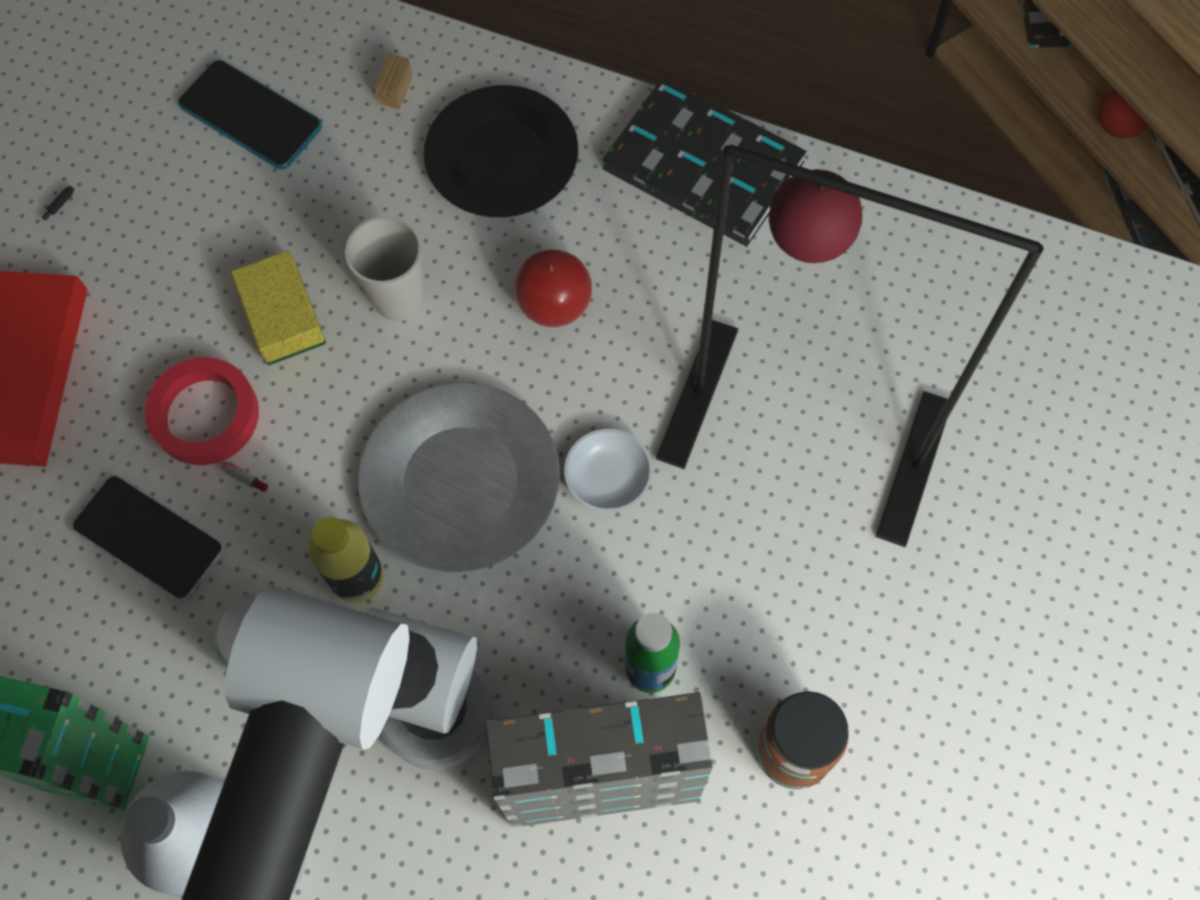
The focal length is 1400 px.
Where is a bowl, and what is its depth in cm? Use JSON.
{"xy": [608, 470], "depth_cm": 137.1}
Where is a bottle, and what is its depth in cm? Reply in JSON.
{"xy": [651, 653], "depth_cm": 118.3}
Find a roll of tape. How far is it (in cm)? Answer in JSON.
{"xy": [185, 379], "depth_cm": 140.0}
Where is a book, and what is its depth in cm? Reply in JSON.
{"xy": [690, 158], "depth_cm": 147.8}
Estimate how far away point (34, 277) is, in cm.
142.6
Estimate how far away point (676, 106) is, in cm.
150.1
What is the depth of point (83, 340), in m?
1.435
